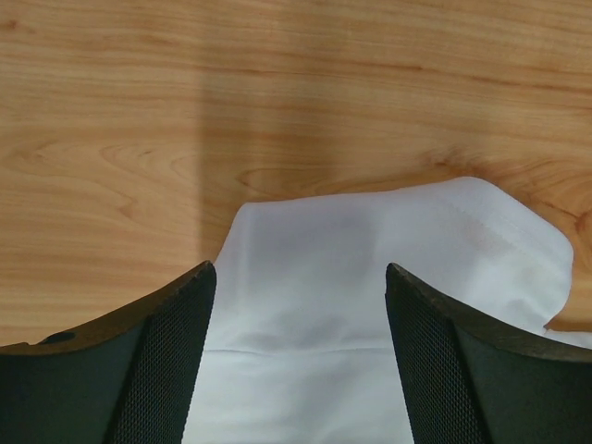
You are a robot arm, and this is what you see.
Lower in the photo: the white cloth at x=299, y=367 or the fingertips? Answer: the white cloth at x=299, y=367
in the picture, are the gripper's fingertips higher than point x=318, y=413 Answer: yes
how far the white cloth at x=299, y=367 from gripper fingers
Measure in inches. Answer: 2.9 inches
